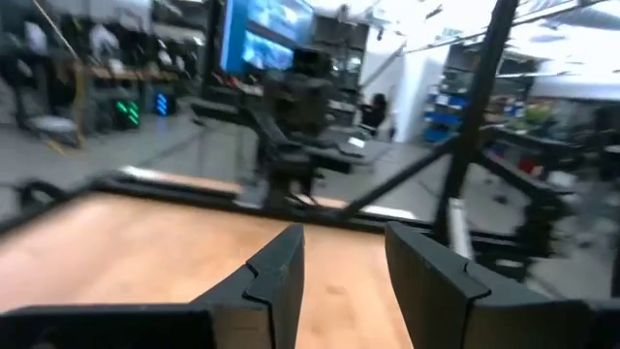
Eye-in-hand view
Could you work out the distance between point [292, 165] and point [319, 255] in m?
approx. 0.18 m

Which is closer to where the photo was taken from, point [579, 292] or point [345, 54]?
point [579, 292]

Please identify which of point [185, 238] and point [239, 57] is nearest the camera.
point [185, 238]

